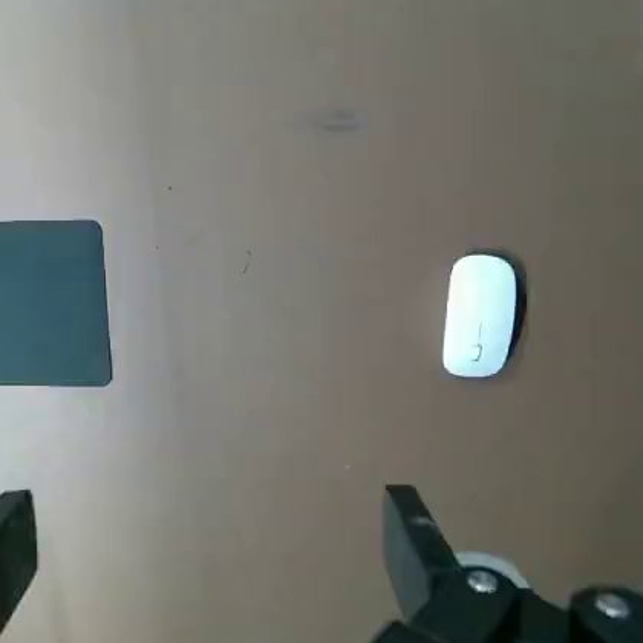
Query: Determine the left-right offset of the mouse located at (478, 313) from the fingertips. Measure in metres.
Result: For the mouse located at (478, 313): 0.210 metres to the right.
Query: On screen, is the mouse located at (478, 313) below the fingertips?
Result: No.
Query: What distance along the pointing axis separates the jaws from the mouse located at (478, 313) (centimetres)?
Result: Approx. 36.4 centimetres.
